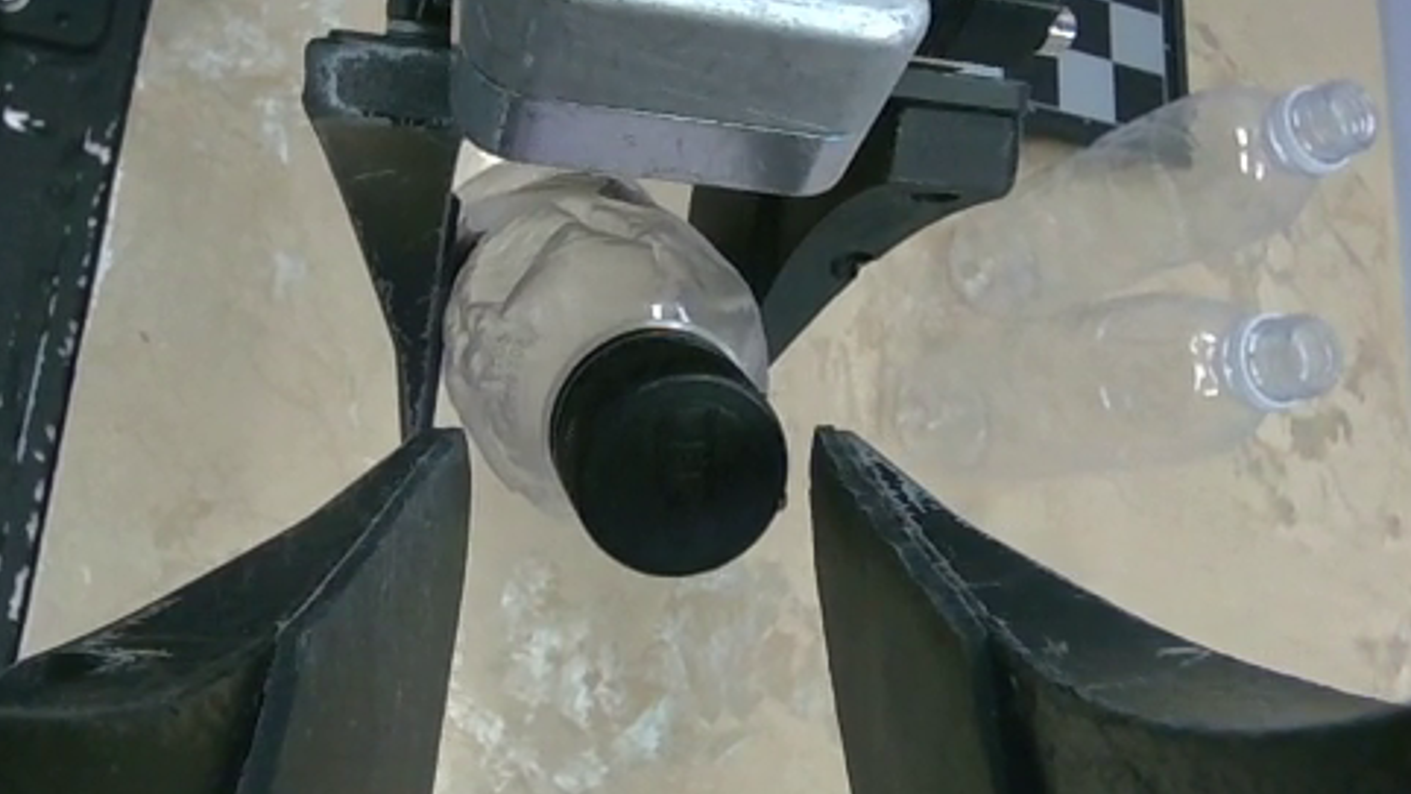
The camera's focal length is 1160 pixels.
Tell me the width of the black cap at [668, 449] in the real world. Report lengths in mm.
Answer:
28 millimeters
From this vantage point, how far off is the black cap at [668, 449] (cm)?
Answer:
14.9 centimeters
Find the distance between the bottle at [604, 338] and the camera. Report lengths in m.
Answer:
0.168 meters
